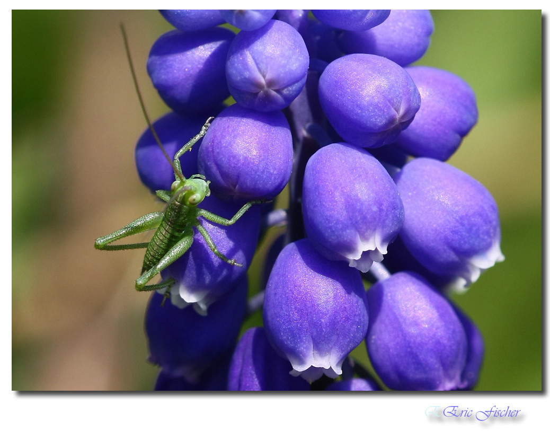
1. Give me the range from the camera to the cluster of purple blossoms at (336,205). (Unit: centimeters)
Somewhere near 4 centimeters.
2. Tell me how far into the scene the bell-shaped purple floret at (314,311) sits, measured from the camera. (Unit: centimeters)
Roughly 4 centimeters.
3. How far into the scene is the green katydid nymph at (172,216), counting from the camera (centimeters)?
That's 4 centimeters.
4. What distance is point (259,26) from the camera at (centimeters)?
Approximately 4 centimeters.
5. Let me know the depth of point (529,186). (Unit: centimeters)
I'd say 6 centimeters.
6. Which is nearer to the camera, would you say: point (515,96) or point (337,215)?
Pretty sure it's point (337,215).
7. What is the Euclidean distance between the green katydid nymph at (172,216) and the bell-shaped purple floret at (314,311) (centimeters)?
1 centimeter
